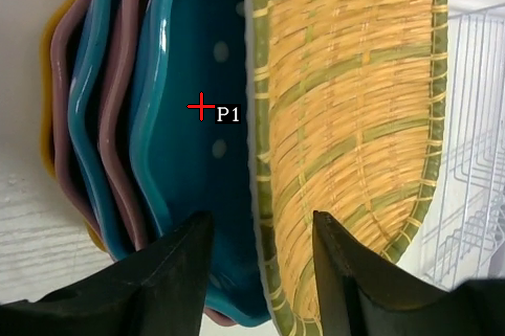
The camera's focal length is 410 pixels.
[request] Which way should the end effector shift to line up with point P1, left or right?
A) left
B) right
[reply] A
